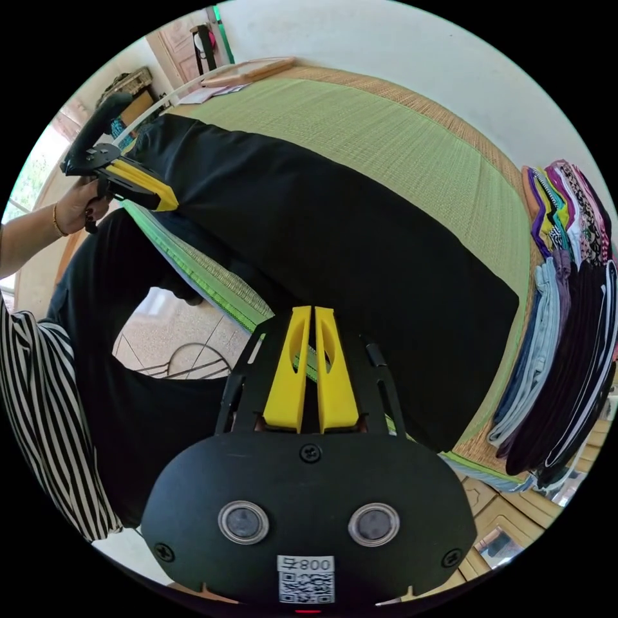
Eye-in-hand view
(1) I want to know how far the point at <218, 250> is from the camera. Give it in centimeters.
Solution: I'd say 22.8cm.
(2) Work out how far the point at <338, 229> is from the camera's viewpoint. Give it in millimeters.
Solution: It's about 218mm away.
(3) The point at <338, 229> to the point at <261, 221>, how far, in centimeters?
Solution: About 10.3cm.
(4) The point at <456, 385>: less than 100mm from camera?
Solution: No.
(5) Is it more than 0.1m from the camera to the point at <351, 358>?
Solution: No.
